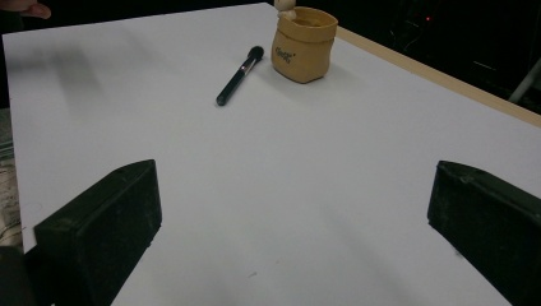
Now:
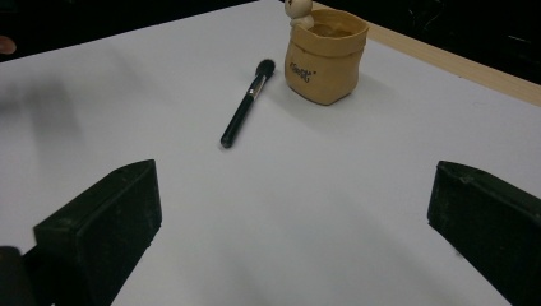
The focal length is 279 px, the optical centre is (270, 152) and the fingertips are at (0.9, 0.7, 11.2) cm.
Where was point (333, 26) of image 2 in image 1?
[312, 21]
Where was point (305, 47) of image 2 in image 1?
[288, 34]
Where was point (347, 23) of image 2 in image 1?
[322, 20]
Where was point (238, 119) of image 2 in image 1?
[232, 86]
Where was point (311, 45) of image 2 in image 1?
[293, 32]
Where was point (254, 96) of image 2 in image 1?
[245, 72]
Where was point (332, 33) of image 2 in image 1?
[310, 25]
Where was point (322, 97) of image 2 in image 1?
[300, 76]
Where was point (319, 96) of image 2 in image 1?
[298, 74]
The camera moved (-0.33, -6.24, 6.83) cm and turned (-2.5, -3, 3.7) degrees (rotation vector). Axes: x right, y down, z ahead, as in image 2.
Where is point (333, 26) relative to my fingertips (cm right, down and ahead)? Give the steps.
In image 1: (312, 21)
Lens distortion: small
Without the rotation = (312, 21) rotated by (2.5, 3, -3.7) degrees = (319, 2)
Parallax in y = 2 - 26 = -24 px
Pixels from centre = 2 - 152 = -150 px
Depth = (focal length * move down - pixels from centre * move ahead) / parallax = (279 * (-6.24) - (-150) * 6.83) / (-24) = (-1740.96 - (-1024.5)) / (-24) = -716.46 / (-24) = 29.9 cm
Right of the camera: about 6.9 cm
Down from the camera: about -13.7 cm
Offset = (right, down, depth) - fingertips = (6.9, -13.7, 29.9) - (0.9, 0.7, 11.2) = (6.0, -14.4, 18.7) cm
If I closed now, would that point be between the fingertips? no
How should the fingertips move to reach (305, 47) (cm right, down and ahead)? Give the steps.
In image 1: (288, 34)
Lens distortion: small
Without the rotation = (288, 34) rotated by (2.5, 3, -3.7) degrees = (295, 17)
Parallax in y = 17 - 47 = -30 px
Pixels from centre = 17 - 152 = -135 px
Depth = (focal length * move down - pixels from centre * move ahead) / parallax = (279 * (-6.24) - (-135) * 6.83) / (-30) = (-1740.96 - (-922.05)) / (-30) = -818.91 / (-30) = 27.3 cm
Right of the camera = (x - centre x) * depth / focal length = (305 - 270) * 27.3 / 279 = 3.4 cm
Down from the camera = (y - centre y) * depth / focal length = (47 - 152) * 27.3 / 279 = -10.3 cm
Offset = (right, down, depth) - fingertips = (3.4, -10.3, 27.3) - (0.9, 0.7, 11.2) = (2.5, -11.0, 16.1) cm
If I closed now, would that point be between the fingertips? no
